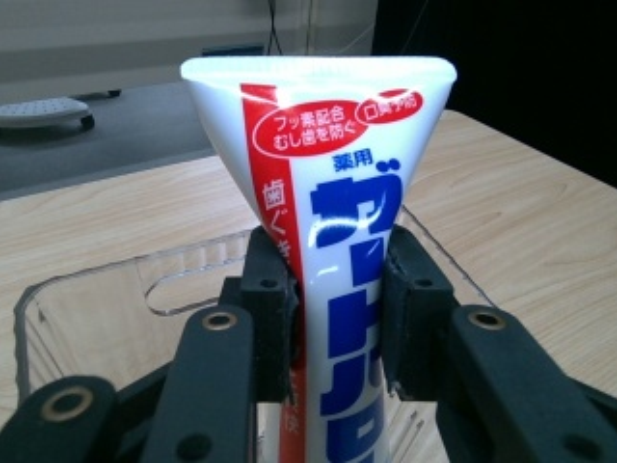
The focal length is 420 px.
What's the depth of the spot at pixel <490, 136> in this frame?

Approx. 18.4 inches.

What's the depth of the upright toothpaste tube near <336, 232> in this frame?

Approx. 3.3 inches.

What's the depth of the spot at pixel <184, 168> in this frame?

Approx. 14.2 inches.

What's the depth of the spot at pixel <504, 234> in this frame?

Approx. 12.9 inches.

What's the depth of the spot at pixel <392, 191> in this frame?

Approx. 3.4 inches.

